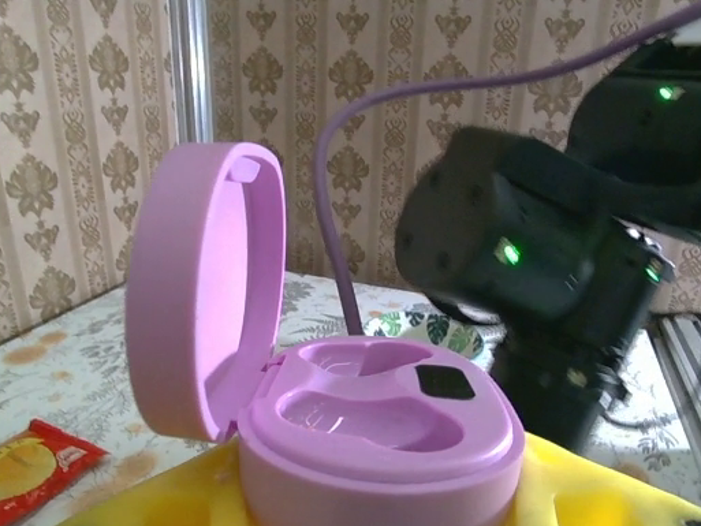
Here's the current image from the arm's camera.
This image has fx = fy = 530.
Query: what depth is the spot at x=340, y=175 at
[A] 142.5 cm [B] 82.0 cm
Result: B
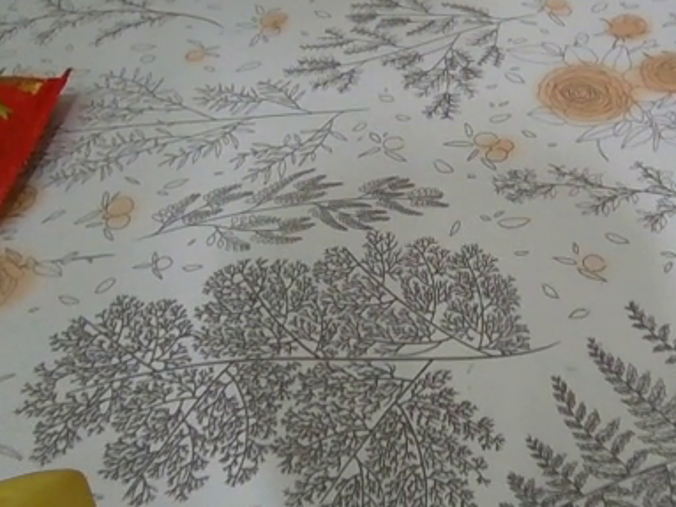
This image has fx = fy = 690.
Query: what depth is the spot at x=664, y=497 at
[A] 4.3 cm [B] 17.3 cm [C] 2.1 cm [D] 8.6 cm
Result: B
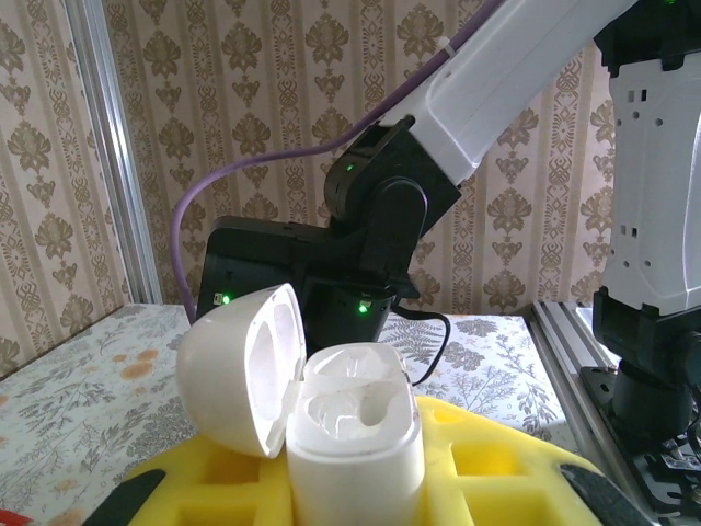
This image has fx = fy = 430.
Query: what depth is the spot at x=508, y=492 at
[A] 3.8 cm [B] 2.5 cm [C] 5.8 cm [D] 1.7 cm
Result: C
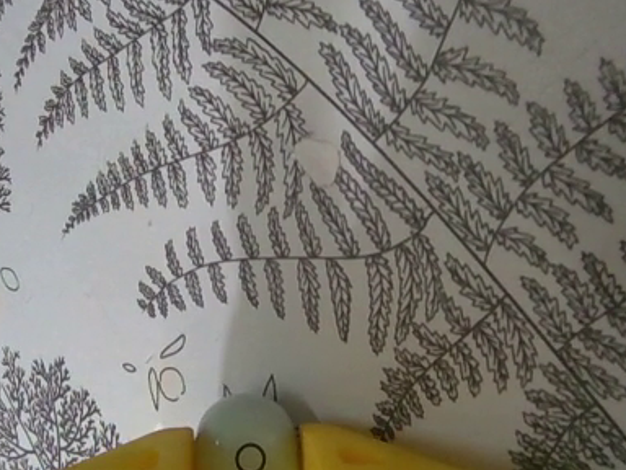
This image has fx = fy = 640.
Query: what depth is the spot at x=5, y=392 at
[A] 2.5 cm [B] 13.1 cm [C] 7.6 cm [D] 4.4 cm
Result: B
